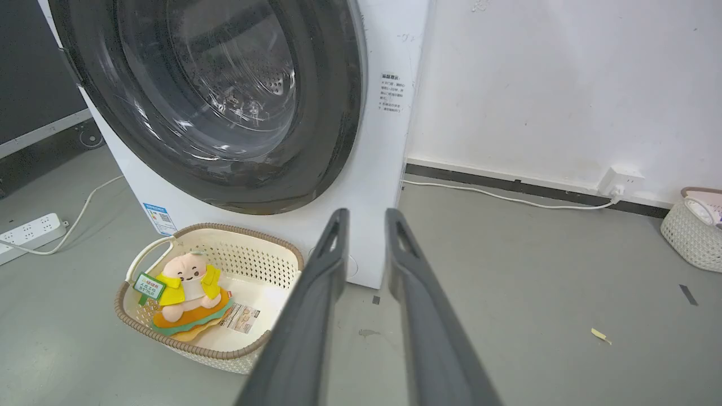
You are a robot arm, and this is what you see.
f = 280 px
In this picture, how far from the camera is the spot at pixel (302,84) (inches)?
About 13.6 inches
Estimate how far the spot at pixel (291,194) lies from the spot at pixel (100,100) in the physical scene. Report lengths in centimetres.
About 36.3 centimetres
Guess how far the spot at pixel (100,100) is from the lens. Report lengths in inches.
About 17.6 inches
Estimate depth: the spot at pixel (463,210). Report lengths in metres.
About 0.899 metres
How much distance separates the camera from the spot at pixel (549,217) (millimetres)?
About 885 millimetres
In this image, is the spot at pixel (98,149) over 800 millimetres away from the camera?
Yes
